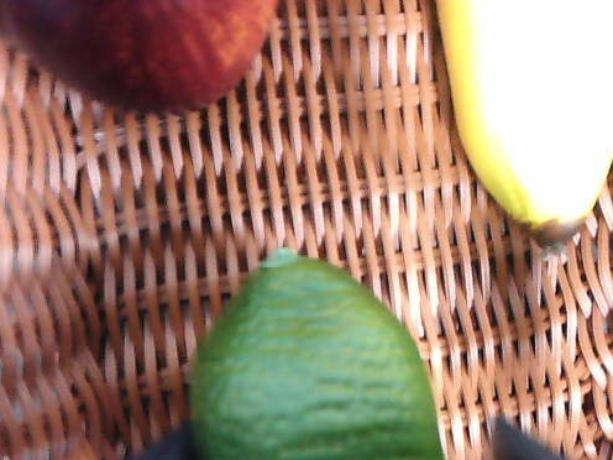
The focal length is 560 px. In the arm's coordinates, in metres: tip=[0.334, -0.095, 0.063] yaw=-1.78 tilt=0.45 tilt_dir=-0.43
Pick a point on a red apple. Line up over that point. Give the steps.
Red apple: at (143, 55)
Going straight down, the gripper lands at: (351, 432)
Offset right in the picture ≈ -0.040 m
Offset up in the picture ≈ 0.074 m
Picture right, in the arm's axes = (cos(yaw), sin(yaw)) = (cos(-1.78), sin(-1.78)) = (-0.208, -0.978)
Picture up, in the arm's axes = (-sin(yaw), cos(yaw)) = (0.978, -0.208)
Move = offset right · picture right + offset up · picture up = -0.040 · (-0.208, -0.978) + 0.074 · (0.978, -0.208) = (0.081, 0.024) m
Goal = tip + move = (0.334, -0.095) + (0.081, 0.024) = (0.415, -0.071) m
Length of the move = √(0.081² + 0.024²) = 0.084 m
Lined up before moving (within 0.02 m)? 0.084 ≥ 0.02, so no
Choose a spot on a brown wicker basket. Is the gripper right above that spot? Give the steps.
Brown wicker basket: at (105, 229)
Going straight down, the gripper lands at: (351, 432)
Offset right in the picture ≈ -0.061 m
Offset up in the picture ≈ 0.050 m
Picture right, in the arm's axes = (cos(yaw), sin(yaw)) = (cos(-1.78), sin(-1.78)) = (-0.208, -0.978)
Picture up, in the arm's axes = (-sin(yaw), cos(yaw)) = (0.978, -0.208)
Move = offset right · picture right + offset up · picture up = -0.061 · (-0.208, -0.978) + 0.050 · (0.978, -0.208) = (0.062, 0.049) m
Goal = tip + move = (0.334, -0.095) + (0.062, 0.049) = (0.396, -0.046) m
Length of the move = √(0.062² + 0.049²) = 0.079 m
Lined up (within 0.02 m)? 0.079 ≥ 0.02, so no
